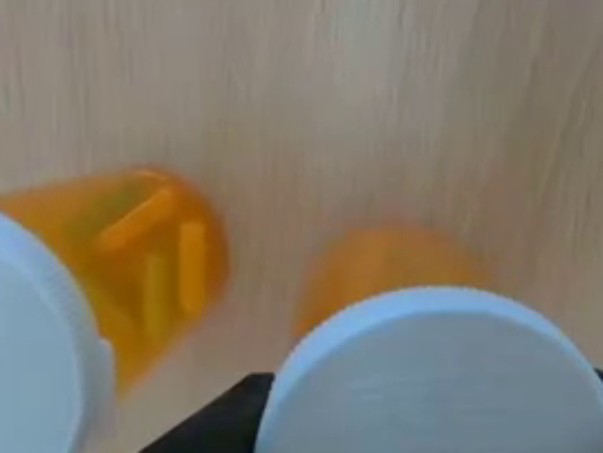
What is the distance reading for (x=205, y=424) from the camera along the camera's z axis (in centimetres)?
8.5

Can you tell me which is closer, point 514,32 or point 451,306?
point 451,306

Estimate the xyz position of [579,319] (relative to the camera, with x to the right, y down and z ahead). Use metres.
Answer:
(0.058, 0.019, 0.146)

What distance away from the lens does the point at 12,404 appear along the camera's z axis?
9.5 centimetres

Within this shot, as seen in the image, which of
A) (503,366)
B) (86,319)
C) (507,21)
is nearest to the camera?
(503,366)

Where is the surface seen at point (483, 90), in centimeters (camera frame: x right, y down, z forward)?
(3.5, -2.6, 14.0)

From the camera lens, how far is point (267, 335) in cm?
16.2

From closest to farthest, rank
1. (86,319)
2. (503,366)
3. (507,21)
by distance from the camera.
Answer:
(503,366) < (86,319) < (507,21)

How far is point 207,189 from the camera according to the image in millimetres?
157

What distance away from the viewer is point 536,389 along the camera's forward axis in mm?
75

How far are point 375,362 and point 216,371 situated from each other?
0.097 metres

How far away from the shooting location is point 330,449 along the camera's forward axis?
3.03 inches

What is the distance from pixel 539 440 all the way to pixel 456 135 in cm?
7.9

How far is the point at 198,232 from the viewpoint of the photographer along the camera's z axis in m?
0.153

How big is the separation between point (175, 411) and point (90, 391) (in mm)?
81

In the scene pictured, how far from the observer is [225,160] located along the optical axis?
6.09 inches

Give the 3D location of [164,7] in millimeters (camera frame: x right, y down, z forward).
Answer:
(-27, -43, 150)

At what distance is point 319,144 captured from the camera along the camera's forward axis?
5.88 inches

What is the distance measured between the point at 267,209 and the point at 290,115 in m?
0.020

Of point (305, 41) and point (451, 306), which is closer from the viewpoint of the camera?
point (451, 306)

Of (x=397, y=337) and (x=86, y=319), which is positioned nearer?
(x=397, y=337)

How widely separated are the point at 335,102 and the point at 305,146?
0.036 ft

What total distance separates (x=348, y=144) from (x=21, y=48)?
2.84 inches
